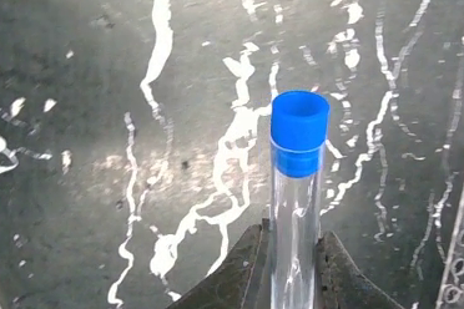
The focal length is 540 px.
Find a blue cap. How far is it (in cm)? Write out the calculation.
Location: (297, 107)
Edge pixels: (299, 91), (299, 177)
Size in pixels = 177 - 91 = 86 px
Actual size ≈ 1.9 cm
Depth = focal length * actual size / size in pixels = 540 * 1.9 / 86 = 11.9 cm
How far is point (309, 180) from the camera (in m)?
0.122
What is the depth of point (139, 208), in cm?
24.5
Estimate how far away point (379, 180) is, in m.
0.293
